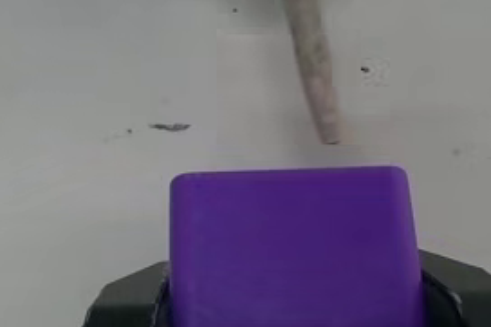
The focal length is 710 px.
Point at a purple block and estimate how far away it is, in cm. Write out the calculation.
Location: (295, 295)
Endpoints: (172, 299), (423, 289)
Size in the image = sqrt((423 - 172)**2 + (299 - 289)**2) = 251 px
Physical size ~ 2.8 cm
Distance = focal length * physical size / size in the image = 710 * 2.8 / 251 = 7.9 cm
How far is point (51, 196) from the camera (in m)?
0.112
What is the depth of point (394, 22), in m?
0.118
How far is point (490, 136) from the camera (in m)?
0.112
